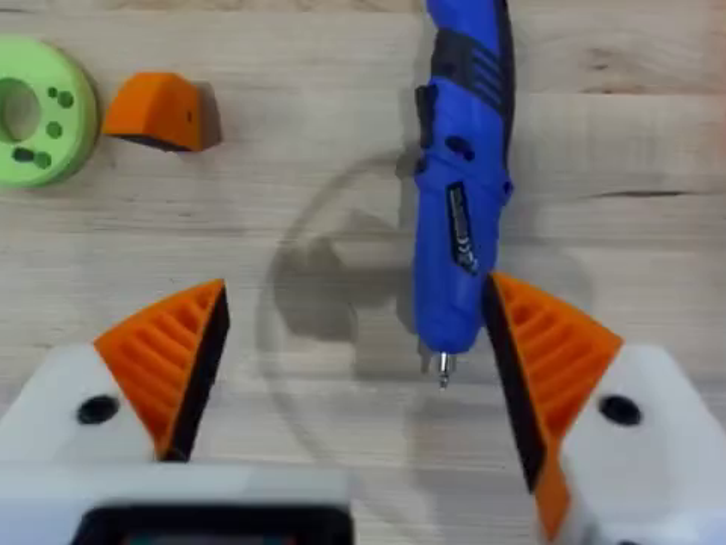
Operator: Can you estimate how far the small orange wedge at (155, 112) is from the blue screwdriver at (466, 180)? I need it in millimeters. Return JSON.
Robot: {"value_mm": 164}
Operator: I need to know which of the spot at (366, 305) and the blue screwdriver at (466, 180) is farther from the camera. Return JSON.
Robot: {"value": "spot at (366, 305)"}
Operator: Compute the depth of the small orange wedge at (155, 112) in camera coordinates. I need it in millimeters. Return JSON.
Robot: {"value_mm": 268}
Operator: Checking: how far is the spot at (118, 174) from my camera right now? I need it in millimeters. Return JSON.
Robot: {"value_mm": 345}
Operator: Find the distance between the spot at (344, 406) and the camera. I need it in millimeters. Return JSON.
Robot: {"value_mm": 360}
